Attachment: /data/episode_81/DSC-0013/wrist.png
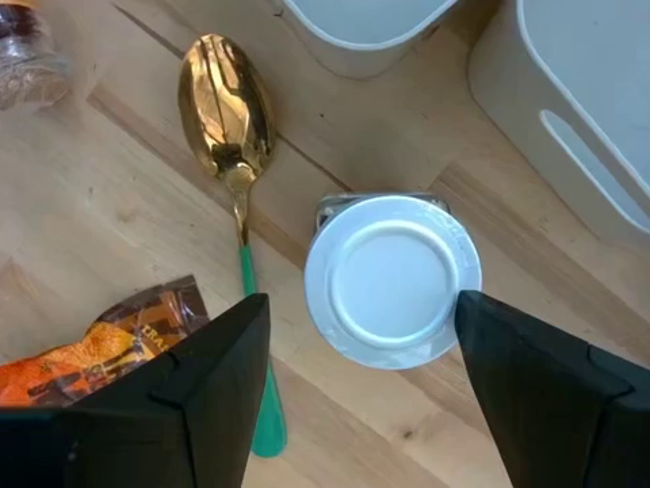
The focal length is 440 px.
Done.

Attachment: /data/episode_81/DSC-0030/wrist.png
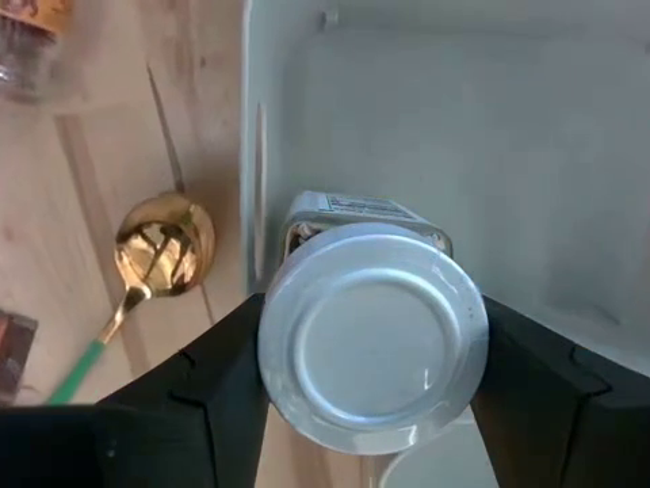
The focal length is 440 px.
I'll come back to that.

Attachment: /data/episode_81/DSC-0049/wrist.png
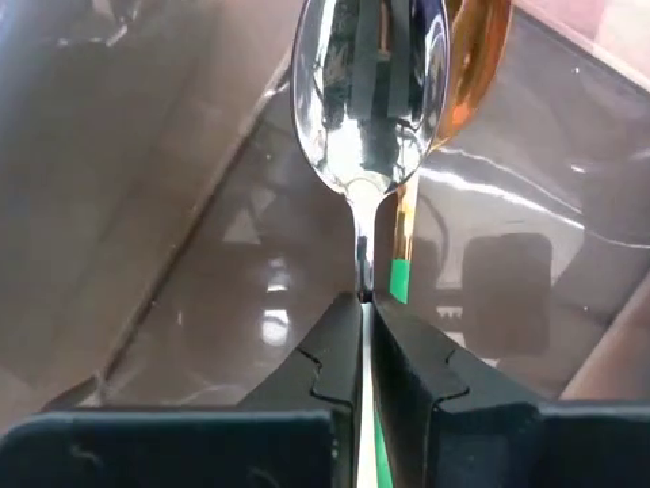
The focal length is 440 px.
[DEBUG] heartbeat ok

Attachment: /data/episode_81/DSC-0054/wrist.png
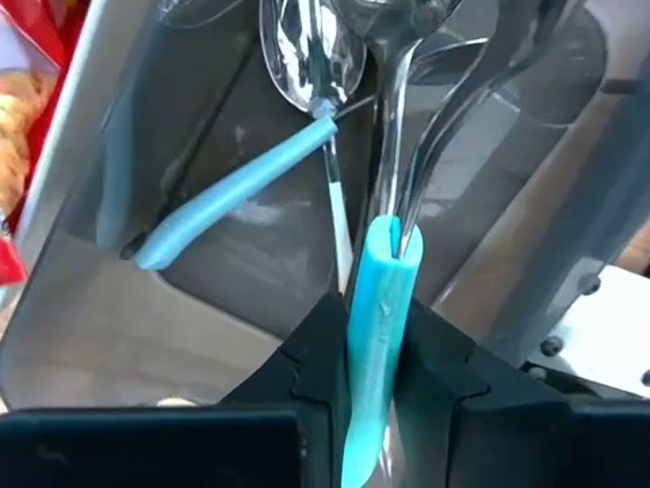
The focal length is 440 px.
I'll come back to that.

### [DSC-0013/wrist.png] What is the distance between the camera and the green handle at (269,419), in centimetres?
22.8

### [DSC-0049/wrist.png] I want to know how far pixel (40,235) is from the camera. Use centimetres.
13.5

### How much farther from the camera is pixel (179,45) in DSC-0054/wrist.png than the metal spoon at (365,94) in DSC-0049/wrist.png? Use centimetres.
5.7

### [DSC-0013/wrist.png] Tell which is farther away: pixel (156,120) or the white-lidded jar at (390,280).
pixel (156,120)

